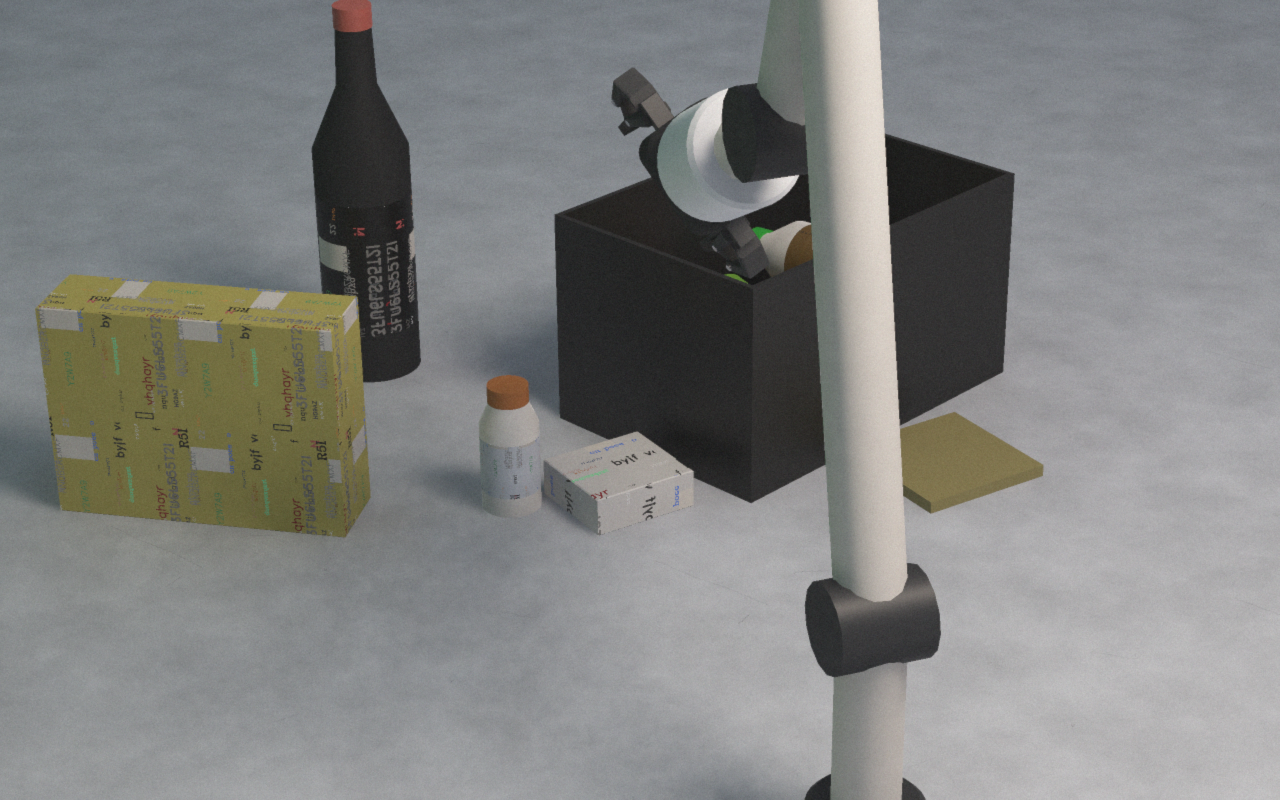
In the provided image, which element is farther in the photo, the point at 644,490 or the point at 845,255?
the point at 644,490

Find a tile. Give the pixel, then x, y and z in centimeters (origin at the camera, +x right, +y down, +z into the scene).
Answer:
(958, 463), at (23.5, 4.7, 188.4)

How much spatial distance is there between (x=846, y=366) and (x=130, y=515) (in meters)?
0.69

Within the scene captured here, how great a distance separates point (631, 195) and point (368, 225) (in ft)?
0.68

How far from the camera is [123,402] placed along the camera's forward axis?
5.906 ft

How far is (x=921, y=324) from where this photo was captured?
76.31 inches

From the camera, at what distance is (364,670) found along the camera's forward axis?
1.66 meters

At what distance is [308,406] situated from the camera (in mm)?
1770

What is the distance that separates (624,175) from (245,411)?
738 millimetres

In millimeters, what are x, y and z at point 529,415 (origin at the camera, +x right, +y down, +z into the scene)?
(-79, 11, 1814)

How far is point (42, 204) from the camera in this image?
2385 millimetres

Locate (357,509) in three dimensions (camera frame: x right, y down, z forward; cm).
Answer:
(-20.3, 7.9, 183.4)

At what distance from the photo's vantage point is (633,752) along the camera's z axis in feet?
5.15

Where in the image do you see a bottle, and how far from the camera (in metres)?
(509, 449), 1.811 metres

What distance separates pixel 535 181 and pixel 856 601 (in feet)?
3.64

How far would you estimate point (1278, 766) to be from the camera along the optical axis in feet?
5.08

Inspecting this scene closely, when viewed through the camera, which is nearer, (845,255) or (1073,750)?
(845,255)

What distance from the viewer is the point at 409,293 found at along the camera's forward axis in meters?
2.02

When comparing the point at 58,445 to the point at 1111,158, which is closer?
the point at 58,445
